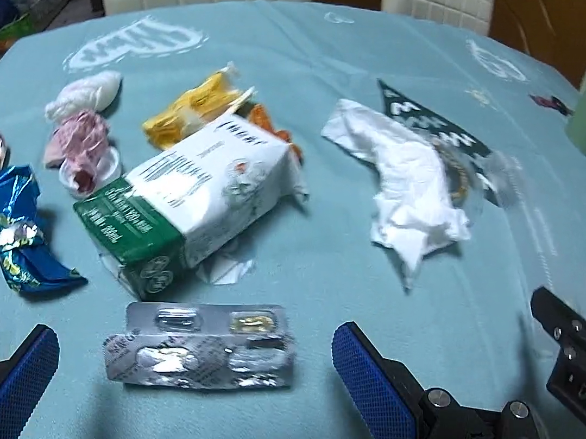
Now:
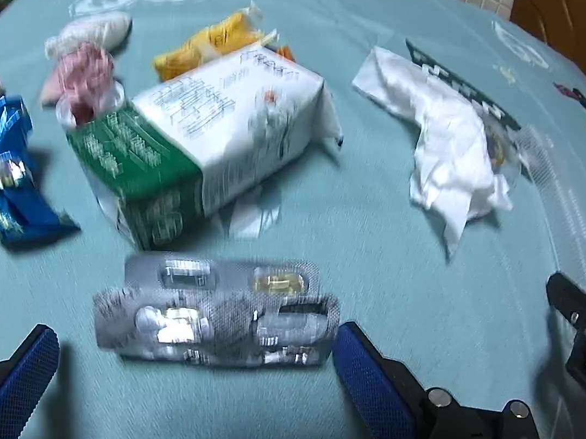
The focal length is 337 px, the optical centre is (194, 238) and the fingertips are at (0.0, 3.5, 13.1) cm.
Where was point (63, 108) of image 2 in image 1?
[66, 173]
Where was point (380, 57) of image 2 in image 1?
[346, 108]
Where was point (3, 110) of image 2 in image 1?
[15, 179]
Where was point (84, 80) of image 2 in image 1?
[83, 149]
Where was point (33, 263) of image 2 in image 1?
[48, 311]
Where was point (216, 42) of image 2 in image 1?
[198, 105]
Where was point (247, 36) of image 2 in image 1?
[226, 95]
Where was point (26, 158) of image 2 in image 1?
[37, 219]
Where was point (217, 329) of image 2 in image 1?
[200, 362]
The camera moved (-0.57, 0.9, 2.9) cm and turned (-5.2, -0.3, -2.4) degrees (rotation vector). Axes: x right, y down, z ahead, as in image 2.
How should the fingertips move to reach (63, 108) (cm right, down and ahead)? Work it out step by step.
In image 1: (66, 173)
Lens distortion: too large to triangulate
Depth ≈ 16.4 cm
Right of the camera ≈ -7.2 cm
Down from the camera ≈ -7.1 cm
Offset = (right, down, depth) - fingertips = (-7.2, -7.1, 16.4) - (0.0, 3.5, 13.1) = (-7.2, -10.6, 3.3) cm
If I closed now, would that point be between the fingertips? no
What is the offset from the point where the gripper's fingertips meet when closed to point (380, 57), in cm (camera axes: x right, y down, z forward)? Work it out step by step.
In image 1: (346, 108)
Lens distortion: too large to triangulate
Depth ≈ 16.1 cm
Right of the camera ≈ 11.4 cm
Down from the camera ≈ -11.1 cm
Offset = (right, down, depth) - fingertips = (11.4, -11.1, 16.1) - (0.0, 3.5, 13.1) = (11.4, -14.6, 3.0) cm
If I closed now, would that point be between the fingertips? no
